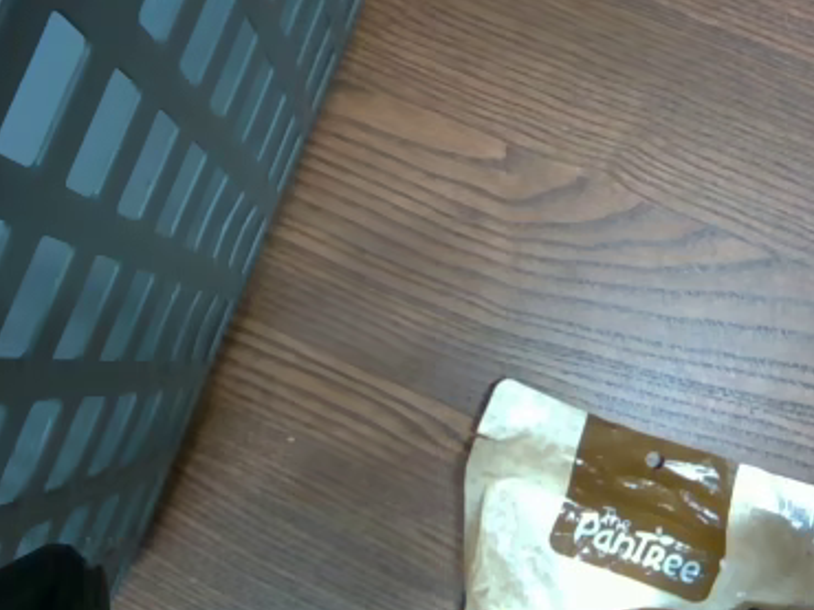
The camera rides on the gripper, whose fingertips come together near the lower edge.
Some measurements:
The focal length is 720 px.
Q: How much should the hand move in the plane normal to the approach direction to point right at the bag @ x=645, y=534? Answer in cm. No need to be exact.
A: right: 9 centimetres, then down: 13 centimetres
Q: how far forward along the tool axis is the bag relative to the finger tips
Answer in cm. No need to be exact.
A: 16 centimetres
